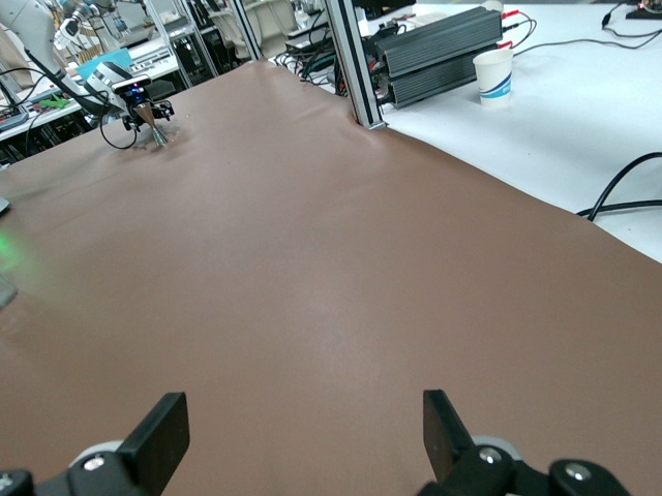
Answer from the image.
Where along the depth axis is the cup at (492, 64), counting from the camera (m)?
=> 0.706 metres.
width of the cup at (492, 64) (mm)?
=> 60 millimetres.
